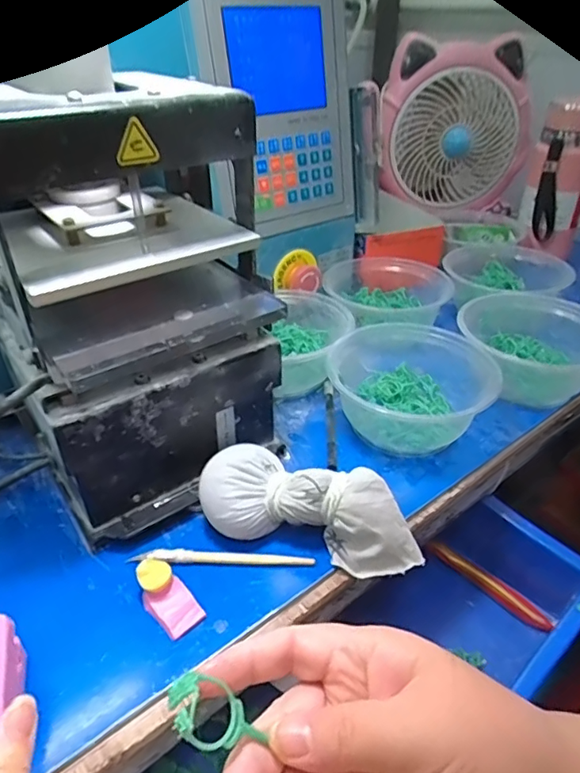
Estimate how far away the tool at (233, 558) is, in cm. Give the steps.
Opposite edges: (134, 556), (315, 561)
Physical span across the view ~ 11.8 cm
Apparent span = sqrt((315 - 134)**2 + (561 - 556)**2) = 181 px
Focal length ~ 520 px
Depth = focal length * physical span / apparent span = 520 * 11.8 / 181 = 33.9 cm
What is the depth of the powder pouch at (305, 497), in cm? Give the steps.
Opposite edges: (198, 487), (424, 558)
Physical span across the view ~ 15.8 cm
Apparent span = sqrt((424 - 198)**2 + (558 - 487)**2) = 237 px
Depth = focal length * physical span / apparent span = 520 * 15.8 / 237 = 34.7 cm
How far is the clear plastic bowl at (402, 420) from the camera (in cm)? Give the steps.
Opposite edges: (327, 376), (501, 376)
Physical span across the view ~ 14.9 cm
Apparent span = 501 - 327 = 174 px
Depth = focal length * physical span / apparent span = 520 * 14.9 / 174 = 44.5 cm
